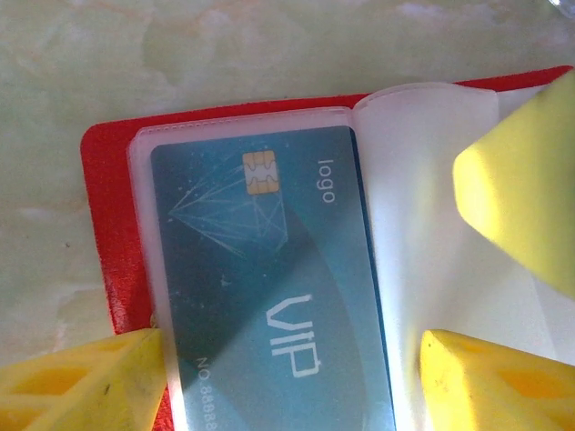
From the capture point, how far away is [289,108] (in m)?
0.107

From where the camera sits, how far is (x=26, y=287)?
0.093 m

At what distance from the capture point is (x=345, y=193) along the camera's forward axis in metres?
0.100

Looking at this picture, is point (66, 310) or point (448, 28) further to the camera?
point (448, 28)

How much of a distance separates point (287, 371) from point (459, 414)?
0.134ft

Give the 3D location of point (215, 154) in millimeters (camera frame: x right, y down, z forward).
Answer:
(-19, -16, 95)

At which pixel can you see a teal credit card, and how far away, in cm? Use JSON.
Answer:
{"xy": [259, 269], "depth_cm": 9.4}

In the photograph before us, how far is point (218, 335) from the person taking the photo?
91mm

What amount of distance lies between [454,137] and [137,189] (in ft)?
0.296

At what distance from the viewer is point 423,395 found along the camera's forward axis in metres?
0.099

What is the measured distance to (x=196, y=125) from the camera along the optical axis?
9.8 cm

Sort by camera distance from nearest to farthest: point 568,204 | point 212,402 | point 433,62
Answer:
point 568,204
point 212,402
point 433,62

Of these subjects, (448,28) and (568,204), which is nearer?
(568,204)

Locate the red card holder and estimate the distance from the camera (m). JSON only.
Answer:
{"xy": [101, 224], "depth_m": 0.096}

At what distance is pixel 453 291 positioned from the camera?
0.101 m

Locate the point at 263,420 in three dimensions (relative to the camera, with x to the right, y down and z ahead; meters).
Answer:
(-0.006, 0.052, 0.091)

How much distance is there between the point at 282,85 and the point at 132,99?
0.044m

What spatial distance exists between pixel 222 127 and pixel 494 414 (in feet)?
0.289

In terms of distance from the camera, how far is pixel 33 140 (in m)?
0.097
